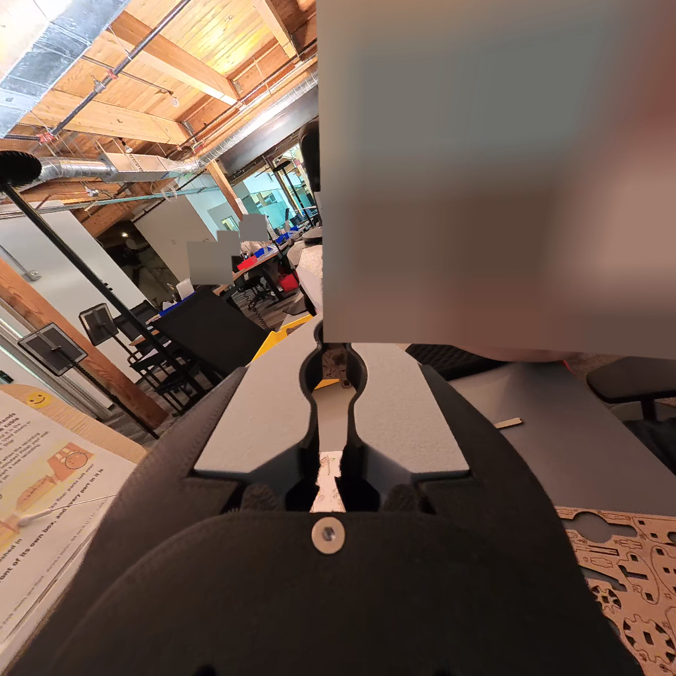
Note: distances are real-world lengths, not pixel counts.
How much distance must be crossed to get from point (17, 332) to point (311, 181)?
17.118 feet

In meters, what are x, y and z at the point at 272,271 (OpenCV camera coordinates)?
(-1.108, -1.120, 4.812)

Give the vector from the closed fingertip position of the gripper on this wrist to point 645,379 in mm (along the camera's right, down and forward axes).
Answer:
(465, 77, 275)

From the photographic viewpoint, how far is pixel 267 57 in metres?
4.680

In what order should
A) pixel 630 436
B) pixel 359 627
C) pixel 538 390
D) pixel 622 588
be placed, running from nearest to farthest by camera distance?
pixel 359 627, pixel 622 588, pixel 630 436, pixel 538 390

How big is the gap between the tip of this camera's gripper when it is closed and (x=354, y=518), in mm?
111

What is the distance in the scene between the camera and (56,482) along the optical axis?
34.9 cm

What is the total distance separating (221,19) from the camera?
3646 mm

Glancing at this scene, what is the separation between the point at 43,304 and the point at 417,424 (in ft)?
11.181

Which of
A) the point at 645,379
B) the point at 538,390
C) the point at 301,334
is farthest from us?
the point at 645,379

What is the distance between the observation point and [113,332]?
8.689ft

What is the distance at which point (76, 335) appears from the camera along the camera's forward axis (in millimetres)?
2513

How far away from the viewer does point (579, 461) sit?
28.8 centimetres

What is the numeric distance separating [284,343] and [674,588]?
321 millimetres

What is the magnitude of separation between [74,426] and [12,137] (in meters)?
4.127

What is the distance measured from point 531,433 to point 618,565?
131 millimetres

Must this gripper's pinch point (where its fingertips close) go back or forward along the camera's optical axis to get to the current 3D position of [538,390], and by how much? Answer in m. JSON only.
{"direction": "forward", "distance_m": 0.223}

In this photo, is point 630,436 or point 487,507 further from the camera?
point 630,436

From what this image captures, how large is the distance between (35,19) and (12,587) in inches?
115.44

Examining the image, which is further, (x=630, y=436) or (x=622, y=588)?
(x=630, y=436)

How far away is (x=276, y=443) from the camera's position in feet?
0.231

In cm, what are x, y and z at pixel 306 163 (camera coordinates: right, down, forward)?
(-2.7, -15.0, 24.4)

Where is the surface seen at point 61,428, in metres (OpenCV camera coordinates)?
(-0.374, 0.123, 0.384)

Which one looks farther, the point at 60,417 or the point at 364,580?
the point at 60,417

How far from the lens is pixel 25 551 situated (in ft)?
0.988

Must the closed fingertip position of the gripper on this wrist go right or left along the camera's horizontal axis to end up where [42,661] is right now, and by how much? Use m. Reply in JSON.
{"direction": "left", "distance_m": 0.042}

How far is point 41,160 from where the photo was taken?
313.0cm
